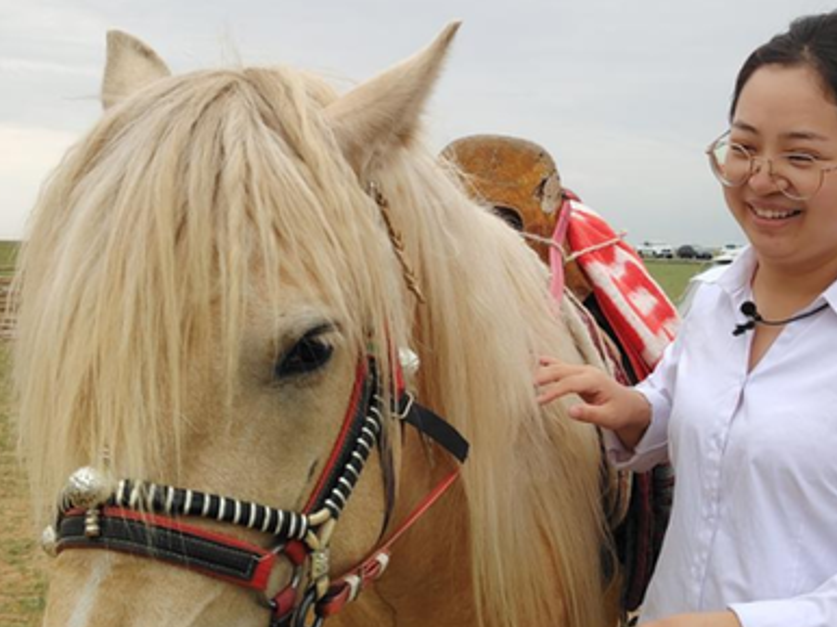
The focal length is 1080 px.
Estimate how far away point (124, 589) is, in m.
0.704
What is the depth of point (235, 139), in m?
0.795
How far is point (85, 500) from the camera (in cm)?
70.8
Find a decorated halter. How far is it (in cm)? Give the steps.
Location: (289, 528)
Opposite edges: (46, 549), (458, 471)
Size in pixels = sqrt((458 - 46)^2 + (549 - 471)^2) = 419 px
Actual size ≈ 28.5 cm
Distance from the camera = focal length * actual size / size in pixels = 1080 * 28.5 / 419 = 73.5 cm
